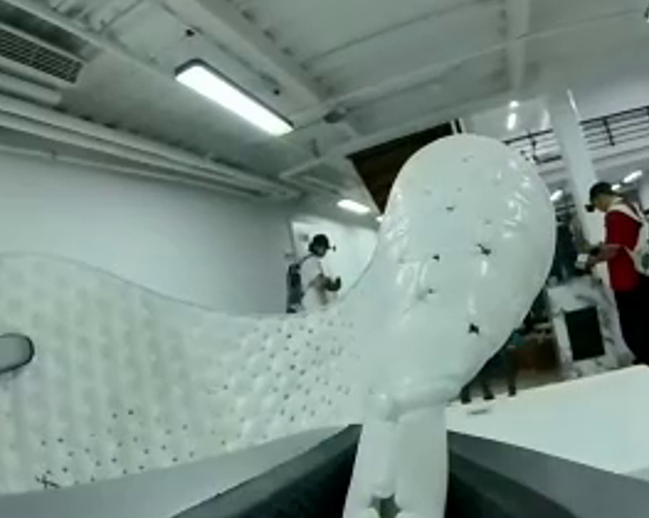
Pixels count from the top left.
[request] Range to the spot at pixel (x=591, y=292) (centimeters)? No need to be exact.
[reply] Around 240 centimeters.
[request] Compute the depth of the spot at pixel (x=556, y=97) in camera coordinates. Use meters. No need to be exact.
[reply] It's roughly 2.87 meters from the lens.
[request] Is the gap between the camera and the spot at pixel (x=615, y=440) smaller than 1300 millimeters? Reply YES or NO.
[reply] YES.
